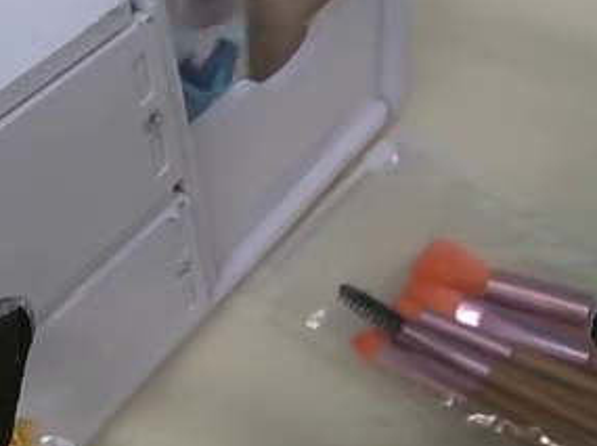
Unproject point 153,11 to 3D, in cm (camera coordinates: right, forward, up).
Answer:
(-3.2, 17.9, 4.6)

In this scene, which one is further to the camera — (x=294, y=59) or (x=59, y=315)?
(x=294, y=59)

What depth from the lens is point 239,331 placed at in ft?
0.87

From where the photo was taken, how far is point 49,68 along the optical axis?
0.17m

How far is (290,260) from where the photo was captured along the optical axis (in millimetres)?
283

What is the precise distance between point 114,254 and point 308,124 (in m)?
0.10

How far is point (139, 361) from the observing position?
8.78 inches

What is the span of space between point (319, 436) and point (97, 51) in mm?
128

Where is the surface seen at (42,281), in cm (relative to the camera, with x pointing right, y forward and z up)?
(-5.6, 17.5, -1.3)

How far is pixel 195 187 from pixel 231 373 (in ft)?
0.23

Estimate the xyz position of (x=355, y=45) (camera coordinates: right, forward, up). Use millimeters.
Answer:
(18, 280, 59)

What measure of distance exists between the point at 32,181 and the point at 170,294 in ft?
0.23

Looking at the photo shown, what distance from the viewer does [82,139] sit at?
170 mm

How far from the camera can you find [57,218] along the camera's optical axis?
0.17m

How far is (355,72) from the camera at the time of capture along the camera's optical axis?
0.28 metres

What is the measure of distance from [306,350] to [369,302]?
25 mm

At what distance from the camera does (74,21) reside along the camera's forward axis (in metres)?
0.18

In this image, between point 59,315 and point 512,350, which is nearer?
point 59,315

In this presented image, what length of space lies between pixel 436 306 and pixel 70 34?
144mm

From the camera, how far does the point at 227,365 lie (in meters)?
0.26

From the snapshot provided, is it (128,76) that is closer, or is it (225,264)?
(128,76)
